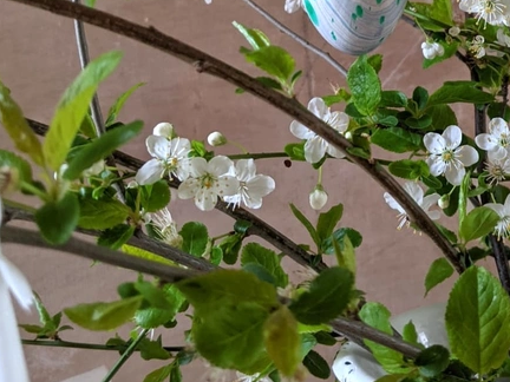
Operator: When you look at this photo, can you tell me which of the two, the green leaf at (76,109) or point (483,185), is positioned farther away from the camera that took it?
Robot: point (483,185)
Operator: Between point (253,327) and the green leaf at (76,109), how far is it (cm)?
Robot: 7.8
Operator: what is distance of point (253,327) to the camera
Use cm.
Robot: 34.2
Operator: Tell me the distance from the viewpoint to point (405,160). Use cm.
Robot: 48.0
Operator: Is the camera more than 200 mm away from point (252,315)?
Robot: Yep
